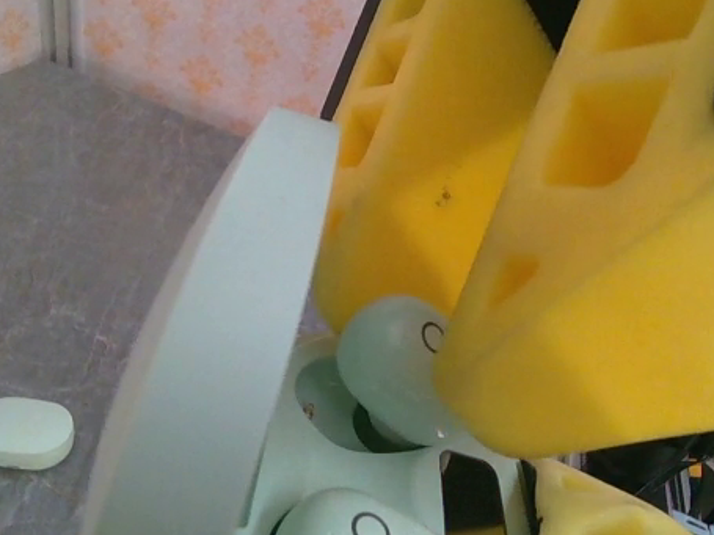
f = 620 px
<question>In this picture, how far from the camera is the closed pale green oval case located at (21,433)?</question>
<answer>381 millimeters</answer>
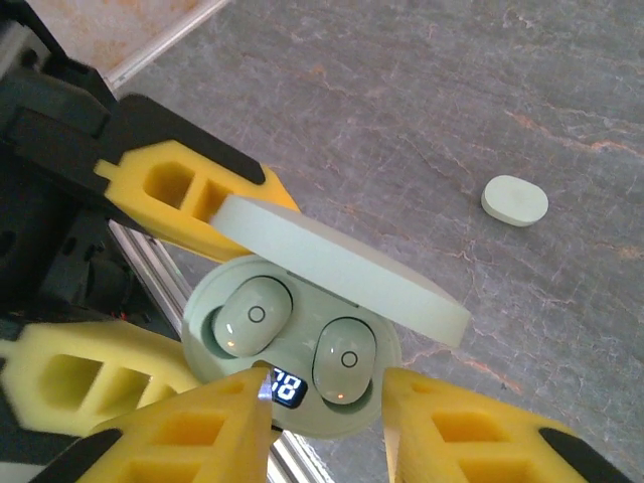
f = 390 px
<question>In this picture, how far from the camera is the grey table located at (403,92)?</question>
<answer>449 millimeters</answer>
